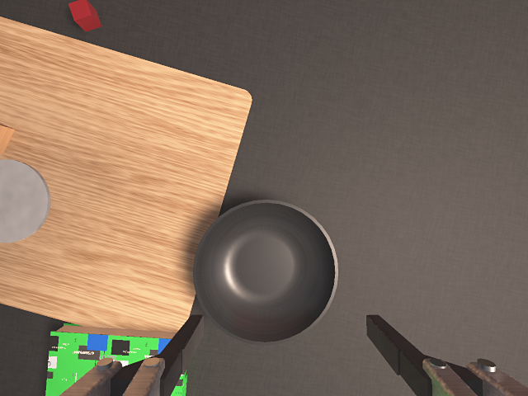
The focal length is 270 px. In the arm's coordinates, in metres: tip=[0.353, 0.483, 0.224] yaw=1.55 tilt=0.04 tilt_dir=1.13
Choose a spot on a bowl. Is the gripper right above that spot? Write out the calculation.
Bowl: at (265, 272)
Where the gripper would land: (269, 255)
Gap right in the image ≈ -0.005 m
Gap up in the image ≈ -0.018 m
Image right, in the arm's axes = (cos(yaw), sin(yaw)) = (cos(1.55), sin(1.55)) = (0.021, 1.000)
Image up, in the arm's axes = (-sin(yaw), cos(yaw)) = (-1.000, 0.021)
Move = gap right · image right + gap up · image up = -0.005 · (0.021, 1.000) + (-0.018) · (-1.000, 0.021) = (0.018, -0.005) m
Goal = tip + move = (0.353, 0.483) + (0.018, -0.005) = (0.371, 0.478) m
Length of the move = √(0.018² + (-0.005)²) = 0.019 m
Lined up (within 0.02 m)? 0.019 < 0.02, so yes
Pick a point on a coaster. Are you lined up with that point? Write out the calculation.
Coaster: at (21, 200)
Where the gripper would land: (269, 255)
Gap right in the image ≈ -0.258 m
Gap up in the image ≈ 0.061 m
Image right, in the arm's axes = (cos(yaw), sin(yaw)) = (cos(1.55), sin(1.55)) = (0.021, 1.000)
Image up, in the arm's axes = (-sin(yaw), cos(yaw)) = (-1.000, 0.021)
Move = gap right · image right + gap up · image up = -0.258 · (0.021, 1.000) + 0.061 · (-1.000, 0.021) = (-0.066, -0.257) m
Goal = tip + move = (0.353, 0.483) + (-0.066, -0.257) = (0.287, 0.226) m
Length of the move = √((-0.066)² + (-0.257)²) = 0.265 m
Lined up (within 0.02 m)? 0.265 ≥ 0.02, so no
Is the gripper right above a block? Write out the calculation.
Block: at (85, 15)
Where the gripper would land: (269, 255)
Gap right in the image ≈ -0.184 m
Gap up in the image ≈ 0.247 m
Image right, in the arm's axes = (cos(yaw), sin(yaw)) = (cos(1.55), sin(1.55)) = (0.021, 1.000)
Image up, in the arm's axes = (-sin(yaw), cos(yaw)) = (-1.000, 0.021)
Move = gap right · image right + gap up · image up = -0.184 · (0.021, 1.000) + 0.247 · (-1.000, 0.021) = (-0.251, -0.179) m
Goal = tip + move = (0.353, 0.483) + (-0.251, -0.179) = (0.102, 0.304) m
Length of the move = √((-0.251)² + (-0.179)²) = 0.308 m
Lined up (within 0.02 m)? 0.308 ≥ 0.02, so no
